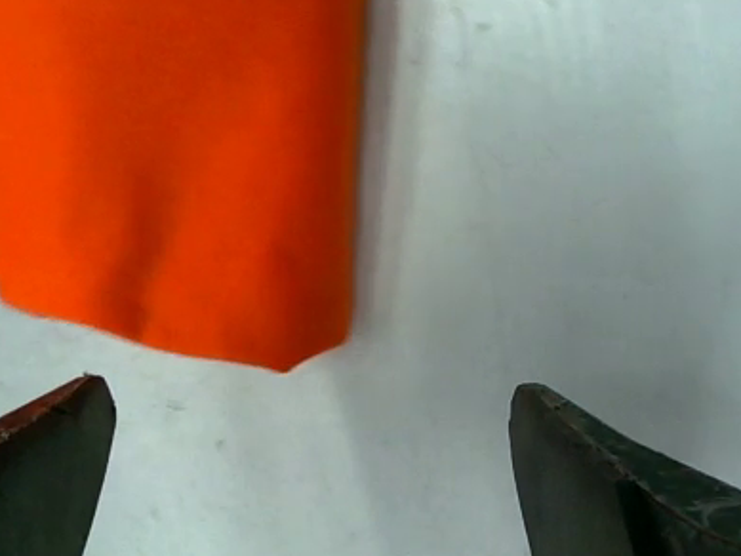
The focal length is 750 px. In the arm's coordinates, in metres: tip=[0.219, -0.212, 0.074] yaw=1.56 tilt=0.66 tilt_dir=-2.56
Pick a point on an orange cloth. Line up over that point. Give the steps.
Orange cloth: pixel (67, 69)
Where the gripper would land: (400, 313)
Offset right in the image ≈ -0.059 m
Offset up in the image ≈ 0.062 m
Image right, in the arm's axes = (cos(yaw), sin(yaw)) = (cos(1.56), sin(1.56)) = (0.011, 1.000)
Image up, in the arm's axes = (-sin(yaw), cos(yaw)) = (-1.000, 0.011)
Move = offset right · image right + offset up · image up = -0.059 · (0.011, 1.000) + 0.062 · (-1.000, 0.011) = (-0.063, -0.058) m
New position = tip + move = (0.219, -0.212) + (-0.063, -0.058) = (0.156, -0.270) m
Length of the move = √((-0.063)² + (-0.058)²) = 0.086 m
Lined up to begin with (within 0.02 m)? 0.086 ≥ 0.02, so no
